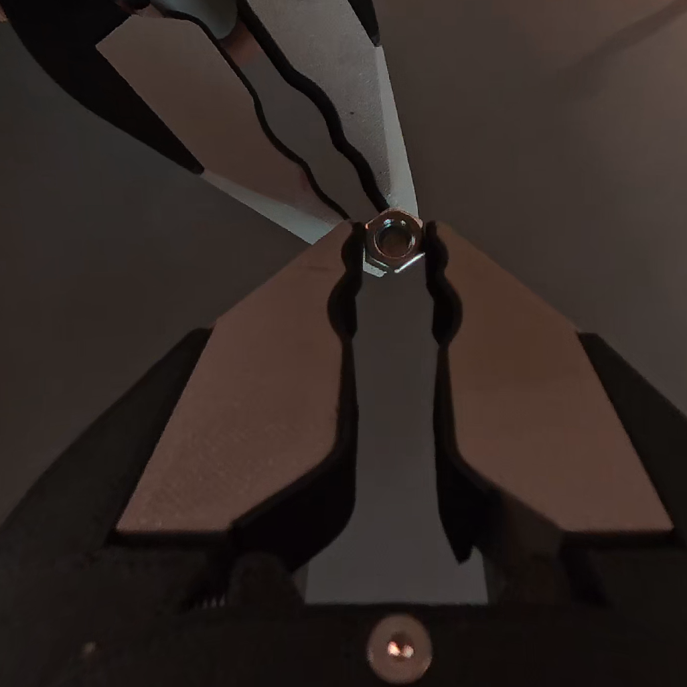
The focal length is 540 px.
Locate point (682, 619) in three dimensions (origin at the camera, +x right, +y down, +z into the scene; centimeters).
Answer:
(3.6, 2.8, 5.7)

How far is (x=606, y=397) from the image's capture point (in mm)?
80

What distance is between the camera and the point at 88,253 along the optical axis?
264mm

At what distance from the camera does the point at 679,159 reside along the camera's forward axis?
24.7 cm

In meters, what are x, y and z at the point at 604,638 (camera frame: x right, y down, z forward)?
(0.025, 0.027, 0.052)

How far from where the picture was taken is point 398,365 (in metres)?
0.26

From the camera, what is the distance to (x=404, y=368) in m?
0.26

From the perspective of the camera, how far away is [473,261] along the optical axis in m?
0.11

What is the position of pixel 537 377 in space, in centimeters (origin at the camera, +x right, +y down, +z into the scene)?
(3.2, 0.5, 8.5)

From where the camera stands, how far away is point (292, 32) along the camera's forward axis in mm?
142

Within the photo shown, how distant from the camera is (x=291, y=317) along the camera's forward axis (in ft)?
0.33

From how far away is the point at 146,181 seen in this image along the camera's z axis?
26.2 cm
